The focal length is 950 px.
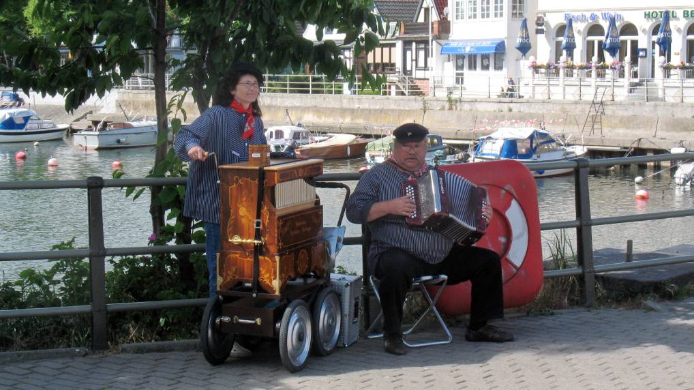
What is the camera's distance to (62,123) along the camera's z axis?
61.5 m

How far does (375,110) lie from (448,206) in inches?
1701

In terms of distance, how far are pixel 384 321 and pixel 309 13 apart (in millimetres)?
2216

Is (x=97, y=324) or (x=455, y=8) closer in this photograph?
(x=97, y=324)

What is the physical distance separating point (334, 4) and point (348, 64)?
3.40ft

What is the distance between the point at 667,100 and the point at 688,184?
9.95 metres

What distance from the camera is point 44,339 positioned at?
6.18m

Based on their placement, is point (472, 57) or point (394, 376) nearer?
point (394, 376)

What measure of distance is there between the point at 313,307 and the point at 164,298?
4.50ft

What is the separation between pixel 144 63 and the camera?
767 centimetres

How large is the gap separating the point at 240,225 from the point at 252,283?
340 millimetres

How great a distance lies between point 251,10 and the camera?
22.9 feet

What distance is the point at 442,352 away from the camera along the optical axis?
593 cm

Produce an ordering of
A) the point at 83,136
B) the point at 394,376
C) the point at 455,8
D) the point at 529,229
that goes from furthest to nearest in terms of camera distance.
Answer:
the point at 455,8
the point at 83,136
the point at 529,229
the point at 394,376

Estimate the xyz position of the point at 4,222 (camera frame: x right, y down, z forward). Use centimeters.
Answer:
(-499, 40, 1384)

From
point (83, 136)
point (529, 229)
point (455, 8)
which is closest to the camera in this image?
point (529, 229)

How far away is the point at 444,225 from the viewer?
19.4 ft

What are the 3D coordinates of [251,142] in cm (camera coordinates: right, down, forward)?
(-59, -33, 587)

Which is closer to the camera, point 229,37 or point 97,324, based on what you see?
point 97,324

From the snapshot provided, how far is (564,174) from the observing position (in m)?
33.5

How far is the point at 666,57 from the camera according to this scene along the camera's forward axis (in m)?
45.6

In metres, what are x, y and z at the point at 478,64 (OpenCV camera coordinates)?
(7.75, -7.67, 55.84)

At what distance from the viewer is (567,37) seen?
48.8 meters
